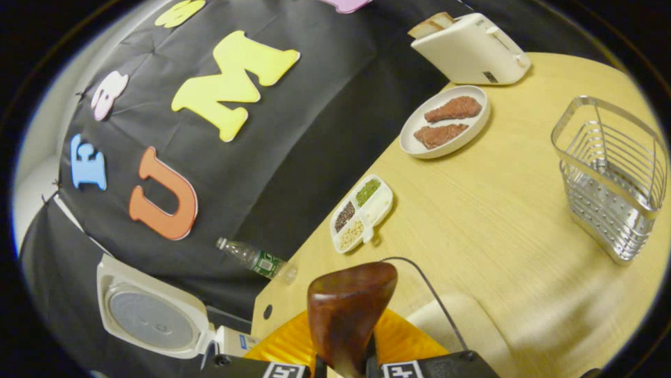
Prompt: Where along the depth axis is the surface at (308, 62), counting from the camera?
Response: 53.4 cm

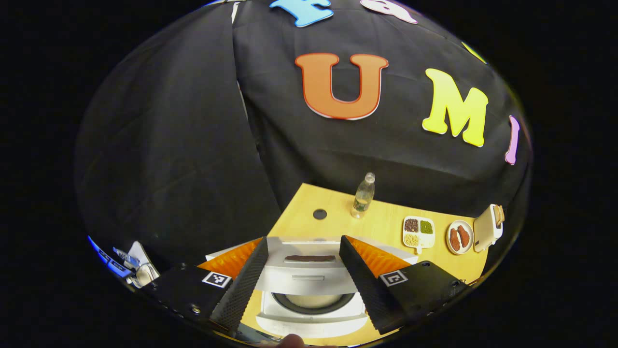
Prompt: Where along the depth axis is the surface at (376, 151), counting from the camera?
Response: 52.2 cm

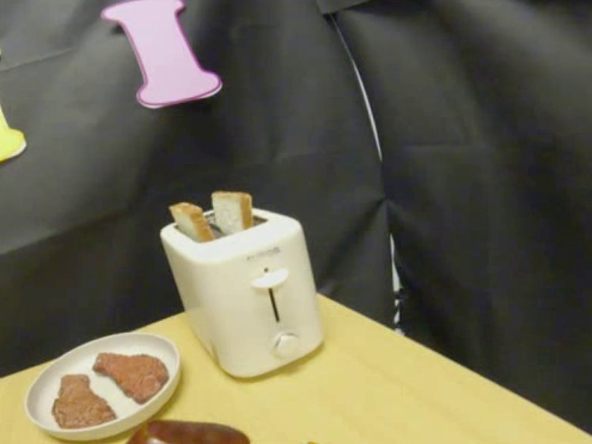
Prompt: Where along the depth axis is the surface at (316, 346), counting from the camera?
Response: 39.1 cm

